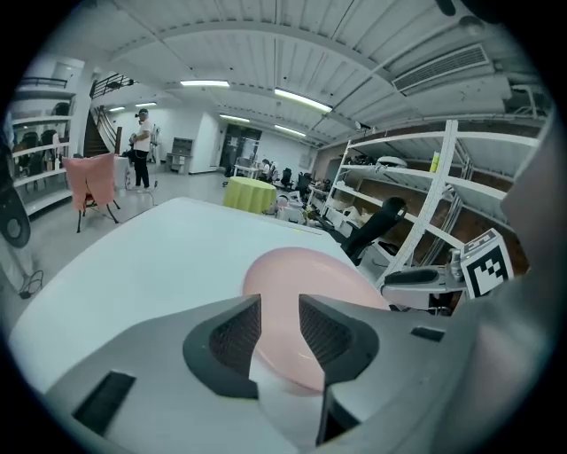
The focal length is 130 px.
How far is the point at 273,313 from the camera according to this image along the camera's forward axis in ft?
0.556

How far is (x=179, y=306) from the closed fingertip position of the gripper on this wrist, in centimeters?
15.0

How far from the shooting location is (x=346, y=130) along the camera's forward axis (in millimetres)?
3569

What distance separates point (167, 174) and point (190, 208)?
17.088ft

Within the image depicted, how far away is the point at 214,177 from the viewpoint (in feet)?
15.746

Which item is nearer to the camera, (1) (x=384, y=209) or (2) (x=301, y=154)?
(1) (x=384, y=209)

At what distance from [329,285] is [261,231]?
228 millimetres

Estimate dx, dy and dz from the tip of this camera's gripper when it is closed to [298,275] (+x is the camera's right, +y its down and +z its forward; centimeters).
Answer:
(2.1, 4.2, 14.0)

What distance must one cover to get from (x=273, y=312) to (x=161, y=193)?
335.6 centimetres

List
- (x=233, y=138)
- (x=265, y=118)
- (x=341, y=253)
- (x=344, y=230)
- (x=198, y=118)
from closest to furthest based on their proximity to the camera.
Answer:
(x=341, y=253)
(x=344, y=230)
(x=198, y=118)
(x=265, y=118)
(x=233, y=138)

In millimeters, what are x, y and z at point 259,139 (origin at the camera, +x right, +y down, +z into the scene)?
(-1035, -3731, 5145)

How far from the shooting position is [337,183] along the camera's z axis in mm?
2555

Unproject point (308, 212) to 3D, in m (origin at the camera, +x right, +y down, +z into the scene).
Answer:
(0.504, -0.273, 2.607)

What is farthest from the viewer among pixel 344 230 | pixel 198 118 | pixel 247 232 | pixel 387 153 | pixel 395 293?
pixel 198 118

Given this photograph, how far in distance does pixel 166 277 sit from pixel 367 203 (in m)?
2.918

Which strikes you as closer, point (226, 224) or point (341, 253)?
point (226, 224)

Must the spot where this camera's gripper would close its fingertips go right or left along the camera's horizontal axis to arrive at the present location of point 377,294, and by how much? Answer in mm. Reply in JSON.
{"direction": "right", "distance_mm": 174}

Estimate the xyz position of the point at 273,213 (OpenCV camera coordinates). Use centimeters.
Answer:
(-21.6, -28.3, 290.5)

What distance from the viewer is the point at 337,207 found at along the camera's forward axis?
99.62 inches

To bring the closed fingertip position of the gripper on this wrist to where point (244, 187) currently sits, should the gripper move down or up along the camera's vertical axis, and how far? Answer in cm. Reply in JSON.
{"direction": "up", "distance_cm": 47.7}

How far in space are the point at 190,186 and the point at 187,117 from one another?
2.907 metres

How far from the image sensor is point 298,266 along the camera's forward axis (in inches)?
10.43

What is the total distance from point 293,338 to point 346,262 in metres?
0.284

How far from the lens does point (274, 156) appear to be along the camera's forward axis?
17.893ft

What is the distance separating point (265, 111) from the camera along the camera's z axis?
12.915 feet

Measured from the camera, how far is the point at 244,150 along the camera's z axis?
5293 mm

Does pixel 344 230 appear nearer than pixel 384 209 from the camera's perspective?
No
